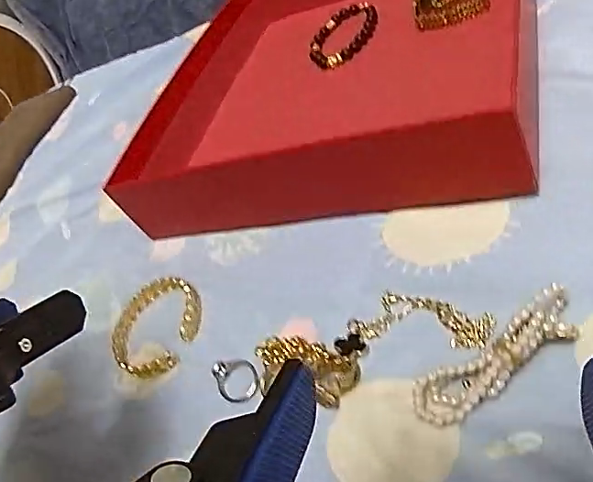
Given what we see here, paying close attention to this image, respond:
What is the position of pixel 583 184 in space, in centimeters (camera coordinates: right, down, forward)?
(12.4, -2.4, 22.2)

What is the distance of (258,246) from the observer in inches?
11.89

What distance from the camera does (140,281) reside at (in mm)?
336

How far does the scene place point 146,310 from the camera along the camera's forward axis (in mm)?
318

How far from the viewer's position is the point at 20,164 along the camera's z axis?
1.899 ft

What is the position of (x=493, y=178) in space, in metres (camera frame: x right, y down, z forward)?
(0.083, -0.027, 0.228)

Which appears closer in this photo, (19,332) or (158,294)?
(19,332)

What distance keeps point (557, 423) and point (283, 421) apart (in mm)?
116

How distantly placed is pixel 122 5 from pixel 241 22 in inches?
32.22

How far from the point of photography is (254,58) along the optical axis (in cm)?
44.6

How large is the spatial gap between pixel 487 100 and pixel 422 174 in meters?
0.077

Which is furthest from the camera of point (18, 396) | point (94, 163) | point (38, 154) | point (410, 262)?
point (38, 154)

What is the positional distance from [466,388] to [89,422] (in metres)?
0.206

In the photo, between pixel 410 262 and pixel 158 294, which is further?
pixel 158 294

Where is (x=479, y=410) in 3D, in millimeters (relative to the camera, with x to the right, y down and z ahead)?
(63, 62, 188)

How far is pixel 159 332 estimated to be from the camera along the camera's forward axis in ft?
0.990

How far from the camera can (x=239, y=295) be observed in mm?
287

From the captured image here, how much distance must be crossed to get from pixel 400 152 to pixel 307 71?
0.600 feet

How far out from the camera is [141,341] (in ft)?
0.999

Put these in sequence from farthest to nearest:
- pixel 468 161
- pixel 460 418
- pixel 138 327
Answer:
pixel 138 327 → pixel 468 161 → pixel 460 418

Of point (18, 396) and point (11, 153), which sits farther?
point (11, 153)

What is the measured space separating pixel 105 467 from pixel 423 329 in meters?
0.177

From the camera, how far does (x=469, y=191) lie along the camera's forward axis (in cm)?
24.0
